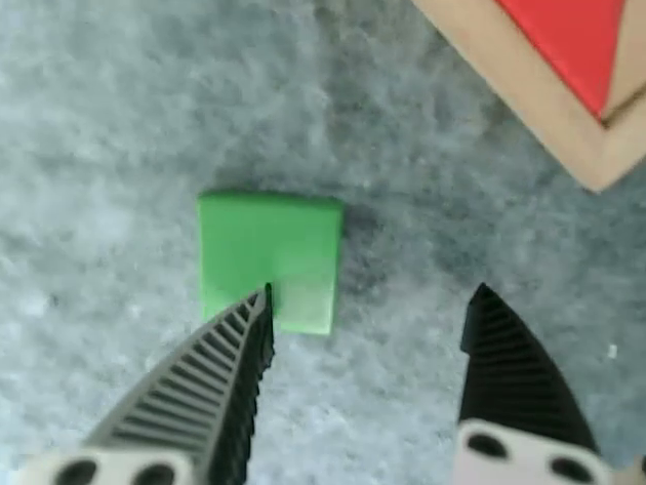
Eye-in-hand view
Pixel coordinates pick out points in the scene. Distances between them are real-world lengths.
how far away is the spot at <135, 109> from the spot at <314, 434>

11.1 cm

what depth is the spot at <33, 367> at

14.8 cm

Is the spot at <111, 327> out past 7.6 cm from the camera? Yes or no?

yes

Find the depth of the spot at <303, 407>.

14.8 cm

